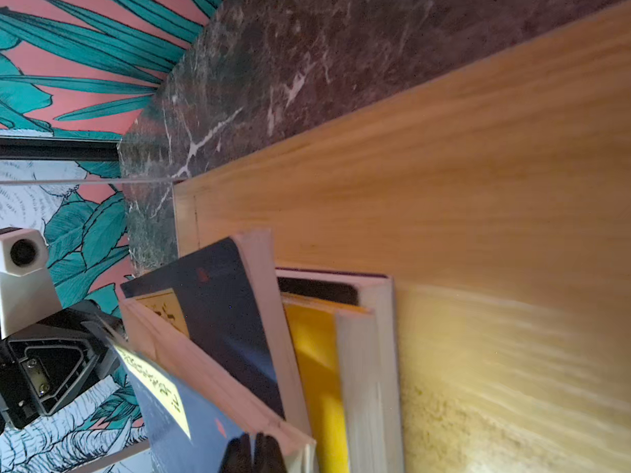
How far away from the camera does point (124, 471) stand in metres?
0.623

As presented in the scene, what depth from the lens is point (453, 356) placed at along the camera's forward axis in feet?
0.353

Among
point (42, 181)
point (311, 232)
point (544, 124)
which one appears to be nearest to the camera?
point (544, 124)

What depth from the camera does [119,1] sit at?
0.861ft

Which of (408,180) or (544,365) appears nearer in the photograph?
(544,365)

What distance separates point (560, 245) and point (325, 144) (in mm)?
80

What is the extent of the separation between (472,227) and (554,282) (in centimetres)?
2.1

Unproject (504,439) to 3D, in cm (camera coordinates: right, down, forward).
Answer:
(4.8, 5.0, 9.9)

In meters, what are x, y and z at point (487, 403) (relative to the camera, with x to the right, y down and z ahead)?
(0.045, 0.043, 0.102)

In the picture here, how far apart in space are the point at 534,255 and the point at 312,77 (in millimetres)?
144

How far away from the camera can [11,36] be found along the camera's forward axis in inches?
10.83

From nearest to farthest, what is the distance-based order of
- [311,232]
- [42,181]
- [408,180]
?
1. [408,180]
2. [311,232]
3. [42,181]

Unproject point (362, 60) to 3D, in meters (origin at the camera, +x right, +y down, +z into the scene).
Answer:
(0.019, -0.075, 0.172)

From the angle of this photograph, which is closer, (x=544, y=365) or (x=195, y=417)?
(x=544, y=365)

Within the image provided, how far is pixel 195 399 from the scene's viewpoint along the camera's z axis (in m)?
0.120

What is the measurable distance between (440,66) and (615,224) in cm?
8.6

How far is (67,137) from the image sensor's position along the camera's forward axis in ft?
1.794

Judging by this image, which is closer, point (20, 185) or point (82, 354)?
point (82, 354)

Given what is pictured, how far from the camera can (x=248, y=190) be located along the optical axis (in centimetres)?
18.5

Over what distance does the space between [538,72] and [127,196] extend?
60.9cm

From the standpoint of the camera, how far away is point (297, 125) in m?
0.209

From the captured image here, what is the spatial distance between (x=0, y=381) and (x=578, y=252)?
334 millimetres

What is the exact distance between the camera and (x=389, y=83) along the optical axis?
0.162 metres
